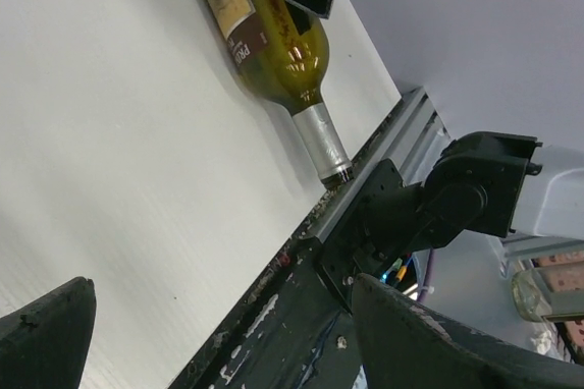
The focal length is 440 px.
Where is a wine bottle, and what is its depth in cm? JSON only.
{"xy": [273, 34], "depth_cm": 33.5}
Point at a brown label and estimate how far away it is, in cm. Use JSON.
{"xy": [237, 18], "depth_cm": 34.1}
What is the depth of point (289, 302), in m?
0.354
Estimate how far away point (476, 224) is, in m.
0.352
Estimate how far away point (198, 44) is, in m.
0.356
